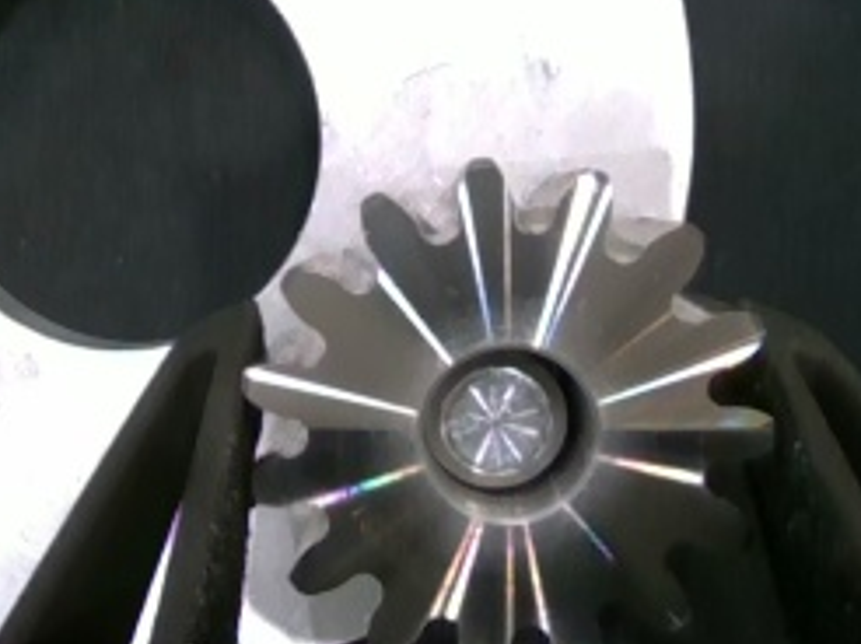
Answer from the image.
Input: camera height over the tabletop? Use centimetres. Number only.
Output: 14.3
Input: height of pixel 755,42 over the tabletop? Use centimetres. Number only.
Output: 0.0
